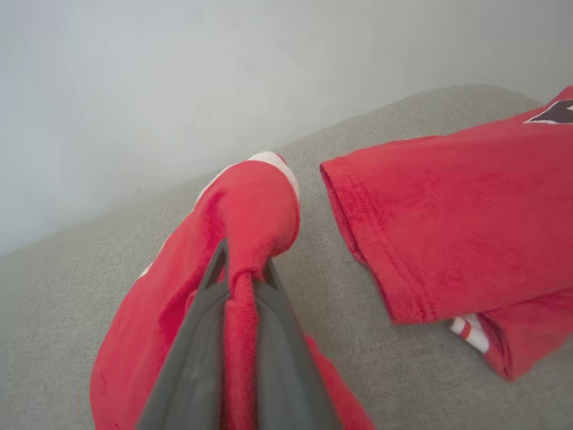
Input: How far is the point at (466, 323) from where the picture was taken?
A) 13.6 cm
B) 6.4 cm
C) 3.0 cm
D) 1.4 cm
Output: A)
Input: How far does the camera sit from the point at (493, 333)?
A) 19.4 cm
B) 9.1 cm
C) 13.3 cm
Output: C)
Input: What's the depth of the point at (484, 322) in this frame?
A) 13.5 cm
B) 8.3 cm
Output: A)
